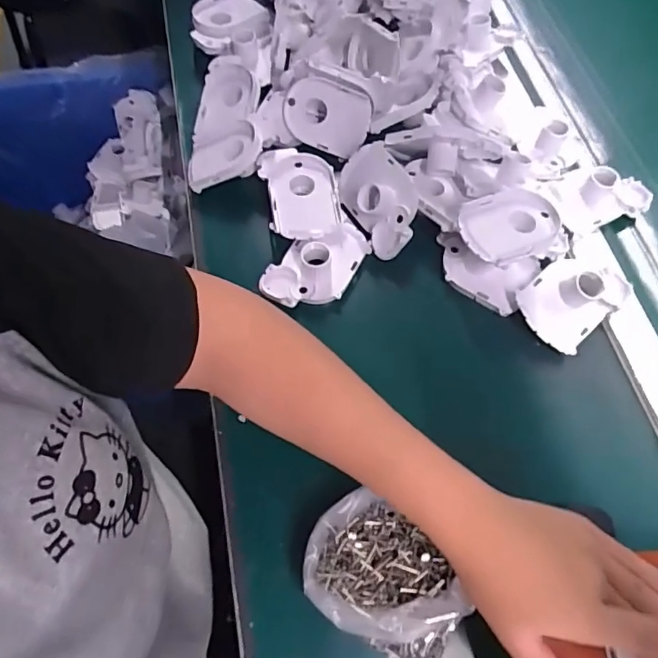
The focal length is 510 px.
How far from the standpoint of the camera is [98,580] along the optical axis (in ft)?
0.921

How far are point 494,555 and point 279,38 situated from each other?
528mm

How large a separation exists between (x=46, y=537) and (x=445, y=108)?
19.89 inches

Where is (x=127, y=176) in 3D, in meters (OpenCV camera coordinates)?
(-0.302, -0.228, 0.770)

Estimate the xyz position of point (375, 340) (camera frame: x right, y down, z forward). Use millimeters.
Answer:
(42, 10, 457)

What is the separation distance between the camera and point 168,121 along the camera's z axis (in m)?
0.791

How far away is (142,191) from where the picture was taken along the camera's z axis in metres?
0.784

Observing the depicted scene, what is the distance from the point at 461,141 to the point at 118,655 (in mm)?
461

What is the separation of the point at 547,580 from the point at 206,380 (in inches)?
9.24

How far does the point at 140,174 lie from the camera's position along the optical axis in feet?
2.508

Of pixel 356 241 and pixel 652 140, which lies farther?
pixel 652 140

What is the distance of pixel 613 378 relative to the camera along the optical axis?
0.433m

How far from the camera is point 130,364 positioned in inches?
11.95

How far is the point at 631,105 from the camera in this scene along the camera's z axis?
1.039 metres

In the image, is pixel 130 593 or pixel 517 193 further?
pixel 517 193

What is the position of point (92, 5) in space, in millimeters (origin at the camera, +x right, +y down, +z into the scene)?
(-462, -632, 1005)

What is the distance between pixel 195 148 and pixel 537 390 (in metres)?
0.403

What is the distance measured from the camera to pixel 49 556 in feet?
0.845

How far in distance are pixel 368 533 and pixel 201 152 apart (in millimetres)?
391

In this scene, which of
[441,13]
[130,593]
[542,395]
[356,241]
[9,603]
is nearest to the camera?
[9,603]

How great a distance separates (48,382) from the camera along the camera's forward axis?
0.274 m

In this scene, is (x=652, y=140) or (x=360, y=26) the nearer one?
(x=360, y=26)

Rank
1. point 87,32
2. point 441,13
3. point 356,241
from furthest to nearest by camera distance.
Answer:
point 87,32
point 441,13
point 356,241
